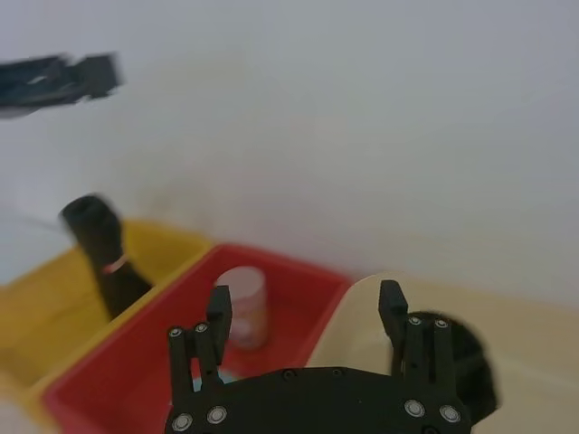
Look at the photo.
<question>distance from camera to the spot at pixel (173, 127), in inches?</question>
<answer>The depth is 17 in.</answer>
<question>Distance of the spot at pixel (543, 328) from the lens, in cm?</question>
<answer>It's 32 cm away.</answer>
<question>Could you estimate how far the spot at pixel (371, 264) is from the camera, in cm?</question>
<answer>The spot at pixel (371, 264) sits about 39 cm away.</answer>
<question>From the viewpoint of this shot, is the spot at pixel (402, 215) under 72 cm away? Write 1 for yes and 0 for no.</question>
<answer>1</answer>
